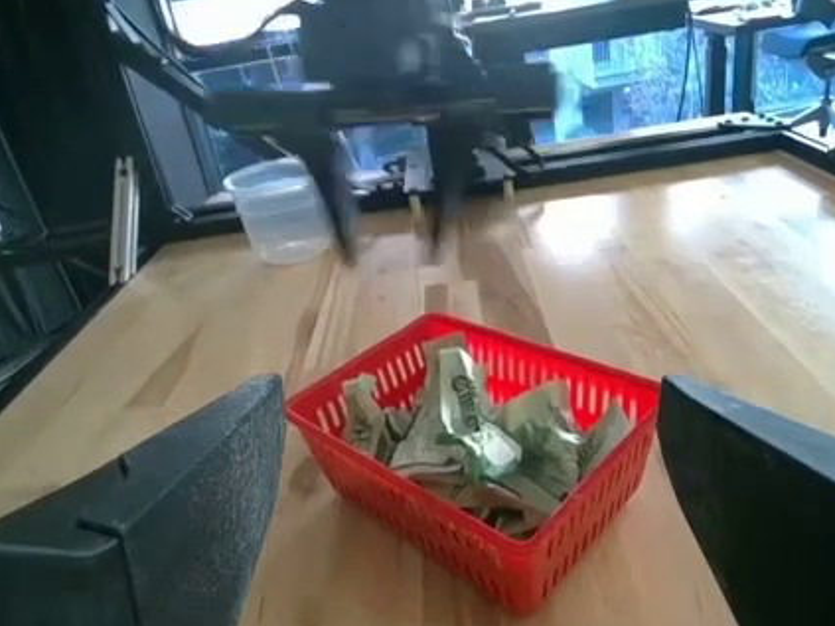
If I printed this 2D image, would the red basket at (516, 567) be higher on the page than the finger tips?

No

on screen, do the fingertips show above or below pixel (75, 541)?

Above

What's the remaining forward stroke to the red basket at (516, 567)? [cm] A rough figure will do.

8 cm

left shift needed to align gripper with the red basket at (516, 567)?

No

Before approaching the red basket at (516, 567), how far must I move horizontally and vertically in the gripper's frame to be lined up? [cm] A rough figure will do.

Right by 2 cm, down by 12 cm

